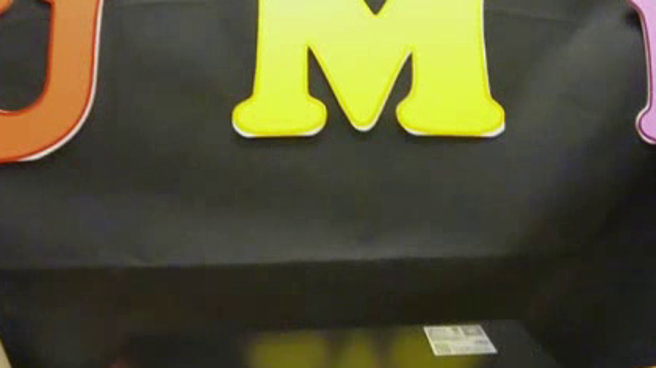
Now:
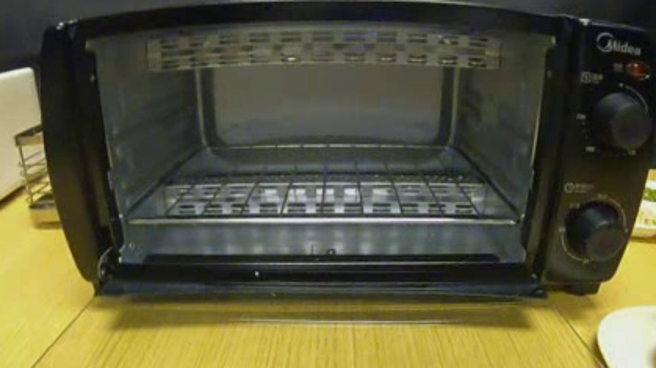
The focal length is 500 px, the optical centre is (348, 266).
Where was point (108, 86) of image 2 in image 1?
out of view
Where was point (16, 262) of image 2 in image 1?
out of view
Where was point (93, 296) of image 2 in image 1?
out of view
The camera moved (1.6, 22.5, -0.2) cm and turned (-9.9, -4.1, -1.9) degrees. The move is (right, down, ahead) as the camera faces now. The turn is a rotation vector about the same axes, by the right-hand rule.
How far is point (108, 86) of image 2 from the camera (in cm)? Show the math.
Match in image 1: out of view, so can't triangulate
Depth by eye ~ 24.3 cm
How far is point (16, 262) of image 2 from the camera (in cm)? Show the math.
Match in image 1: out of view, so can't triangulate
Depth by eye ~ 34.9 cm
